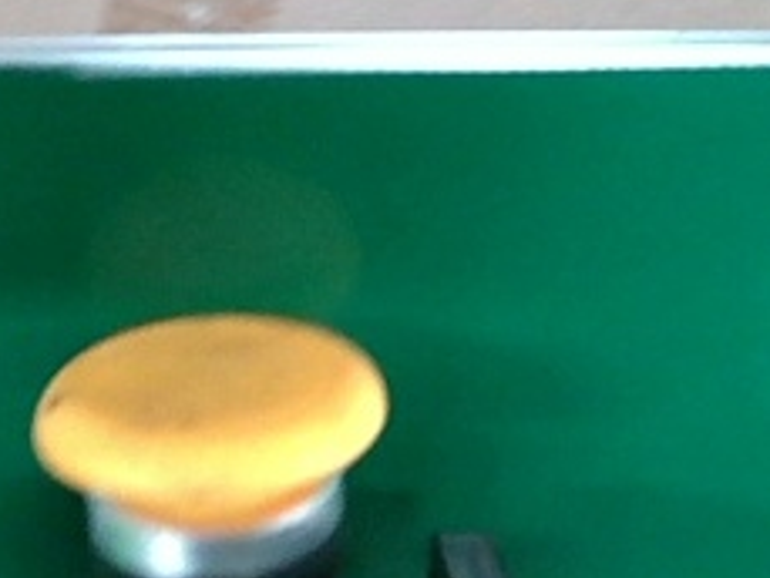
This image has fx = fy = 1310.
The yellow button @ column 213, row 421 is how far from the camera? Answer: About 13.9 centimeters.
I'm curious how wide the yellow button @ column 213, row 421 is. Answer: About 3.8 centimeters.
